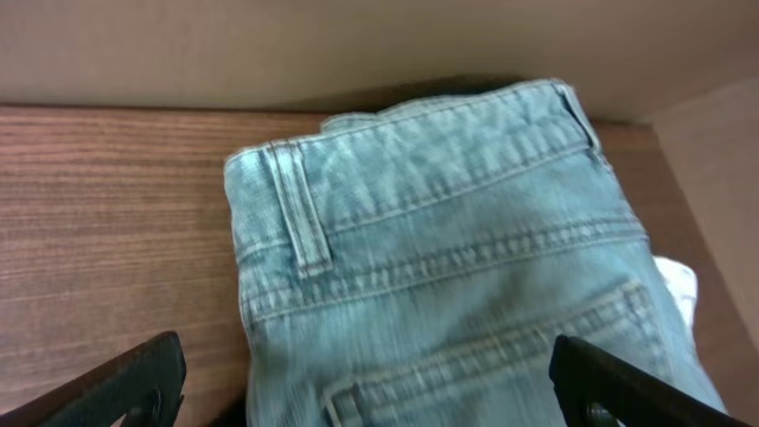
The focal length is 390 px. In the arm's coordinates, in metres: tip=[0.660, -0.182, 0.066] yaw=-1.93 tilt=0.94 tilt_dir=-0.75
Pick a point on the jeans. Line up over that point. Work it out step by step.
Jeans: at (441, 241)
Spot straight below the gripper: (324, 359)
Gap right in the picture ≈ 0.039 m
Gap up in the picture ≈ 0.042 m
Picture right, in the arm's axes = (cos(yaw), sin(yaw)) = (cos(-1.93), sin(-1.93)) = (-0.352, -0.936)
Picture up, in the arm's axes = (-sin(yaw), cos(yaw)) = (0.936, -0.352)
Move = gap right × picture right + gap up × picture up = 0.039 × (-0.352, -0.936) + 0.042 × (0.936, -0.352) = (0.026, -0.051) m
Goal = tip + move = (0.660, -0.182) + (0.026, -0.051) = (0.686, -0.233) m
Length of the move = √(0.026² + (-0.051)²) = 0.057 m
Lined up already (within 0.02 m)? 0.057 ≥ 0.02, so no
